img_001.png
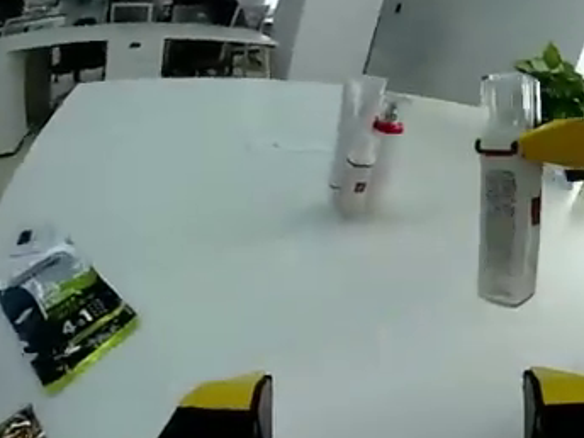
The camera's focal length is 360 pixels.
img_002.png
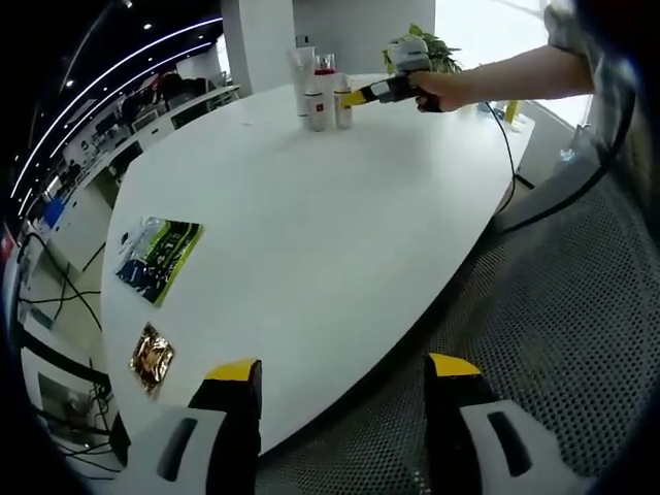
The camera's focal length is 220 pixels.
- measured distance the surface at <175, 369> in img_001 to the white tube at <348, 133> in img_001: 0.326 metres
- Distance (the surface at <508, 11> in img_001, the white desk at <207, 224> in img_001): 2.957 metres
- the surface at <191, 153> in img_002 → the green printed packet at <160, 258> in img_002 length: 0.363 metres
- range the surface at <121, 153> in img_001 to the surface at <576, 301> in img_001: 0.731 metres
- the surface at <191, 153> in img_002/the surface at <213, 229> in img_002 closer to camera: the surface at <213, 229> in img_002
